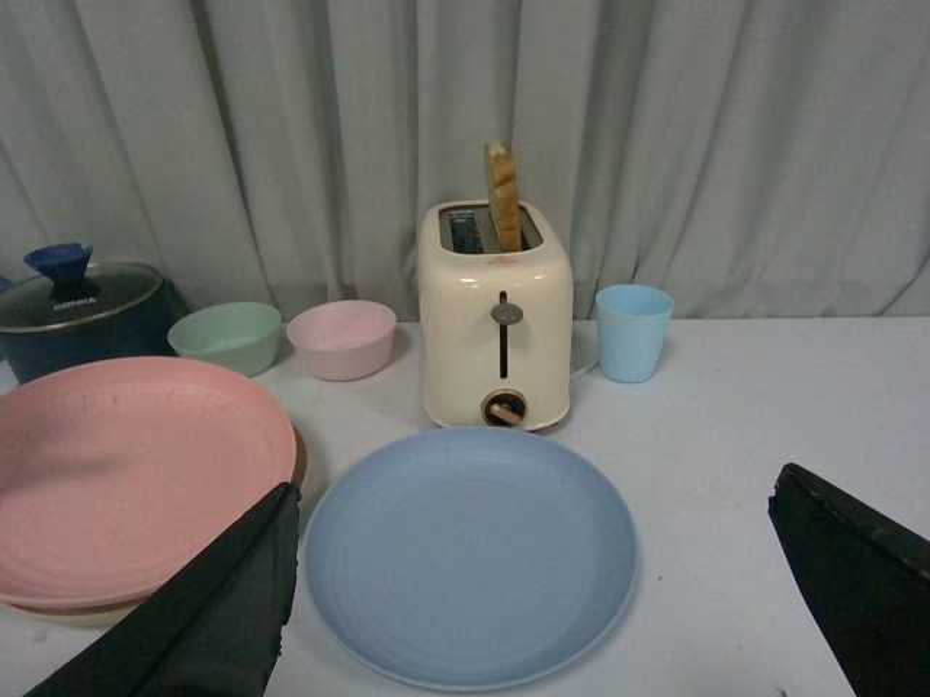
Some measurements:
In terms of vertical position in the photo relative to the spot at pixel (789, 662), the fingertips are further up.
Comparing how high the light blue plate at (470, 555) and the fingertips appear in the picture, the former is lower.
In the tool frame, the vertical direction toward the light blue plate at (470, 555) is down.
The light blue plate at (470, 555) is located 326 mm from the end effector's fingertips.
